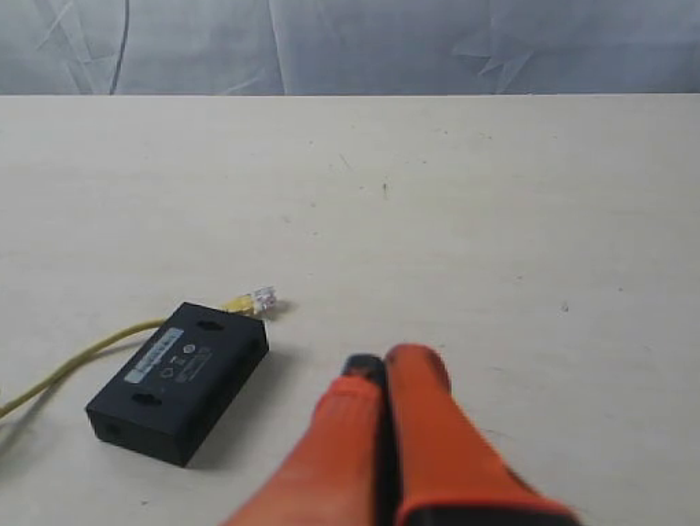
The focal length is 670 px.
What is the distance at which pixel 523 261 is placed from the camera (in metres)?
0.443

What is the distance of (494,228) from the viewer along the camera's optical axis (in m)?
0.476

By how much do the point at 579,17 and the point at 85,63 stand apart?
613 millimetres

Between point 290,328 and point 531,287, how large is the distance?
0.499 feet

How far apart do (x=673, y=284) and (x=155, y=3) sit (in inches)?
26.40

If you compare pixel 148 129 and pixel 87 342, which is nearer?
pixel 87 342

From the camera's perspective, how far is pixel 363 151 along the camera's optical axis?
0.588 meters

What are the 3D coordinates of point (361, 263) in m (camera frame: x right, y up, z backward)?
(0.008, 0.000, -0.459)

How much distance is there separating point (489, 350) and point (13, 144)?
51.0 cm

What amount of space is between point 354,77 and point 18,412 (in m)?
0.558

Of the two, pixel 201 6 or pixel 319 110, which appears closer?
pixel 319 110

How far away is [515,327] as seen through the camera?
1.296 ft

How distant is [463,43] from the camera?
29.71 inches

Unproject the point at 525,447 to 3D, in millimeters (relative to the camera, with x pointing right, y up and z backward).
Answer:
(84, -88, -330)

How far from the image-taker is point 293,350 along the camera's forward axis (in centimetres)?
39.8

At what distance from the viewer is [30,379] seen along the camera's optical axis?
399mm

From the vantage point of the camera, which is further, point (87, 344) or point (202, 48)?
point (202, 48)

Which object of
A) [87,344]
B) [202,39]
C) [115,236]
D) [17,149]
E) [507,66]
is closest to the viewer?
[87,344]

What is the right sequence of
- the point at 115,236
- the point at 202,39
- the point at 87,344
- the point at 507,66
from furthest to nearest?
the point at 202,39, the point at 507,66, the point at 115,236, the point at 87,344

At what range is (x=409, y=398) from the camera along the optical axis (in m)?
0.098

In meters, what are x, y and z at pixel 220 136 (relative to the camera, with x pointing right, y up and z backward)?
(-0.121, 0.119, -0.635)

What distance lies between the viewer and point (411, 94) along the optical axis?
31.76 inches

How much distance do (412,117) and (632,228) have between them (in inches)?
9.82
